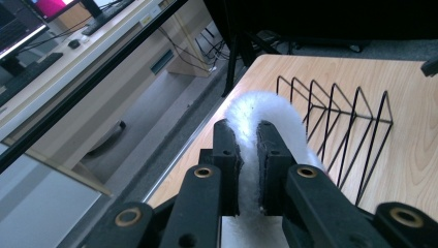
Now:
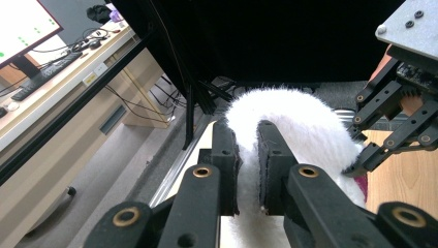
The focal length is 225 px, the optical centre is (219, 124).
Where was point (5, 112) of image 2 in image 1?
[78, 44]
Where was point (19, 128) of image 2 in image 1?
[90, 57]
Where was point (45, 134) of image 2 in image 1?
[114, 61]
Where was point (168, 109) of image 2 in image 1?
[210, 59]
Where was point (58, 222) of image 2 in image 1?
[112, 147]
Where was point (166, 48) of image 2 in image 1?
out of view
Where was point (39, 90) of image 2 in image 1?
[104, 27]
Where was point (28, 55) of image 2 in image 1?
out of view
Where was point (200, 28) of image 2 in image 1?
out of view
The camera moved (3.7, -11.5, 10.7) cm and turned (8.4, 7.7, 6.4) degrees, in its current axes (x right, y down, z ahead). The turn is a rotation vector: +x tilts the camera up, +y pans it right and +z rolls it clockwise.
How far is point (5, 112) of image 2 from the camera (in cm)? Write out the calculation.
Same point in image 1: (78, 44)
Lens distortion: small
With the camera's turn undone = (78, 44) rotated by (-8.4, -7.7, -6.4) degrees = (31, 92)
Parallax in x = 31 - 5 = 26 px
Pixels from centre = 31 - 219 = -188 px
Depth = (focal length · move right - pixels from centre · move ahead) / parallax = (225 · 3.7 - (-188) · 10.7) / 26 = (832.5 - (-2011.6)) / 26 = 2844.1 / 26 = 109.4 cm
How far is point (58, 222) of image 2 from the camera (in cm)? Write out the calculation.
Same point in image 1: (112, 147)
Lens distortion: small
With the camera's turn undone = (112, 147) rotated by (-8.4, -7.7, -6.4) degrees = (74, 199)
Parallax in y = 199 - 222 = -23 px
Pixels from centre = 199 - 124 = 75 px
Depth = (focal length · move down - pixels from centre · move ahead) / parallax = (225 · (-11.5) - 75 · 10.7) / (-23) = (-2587.5 - 802.5) / (-23) = -3390 / (-23) = 147.4 cm
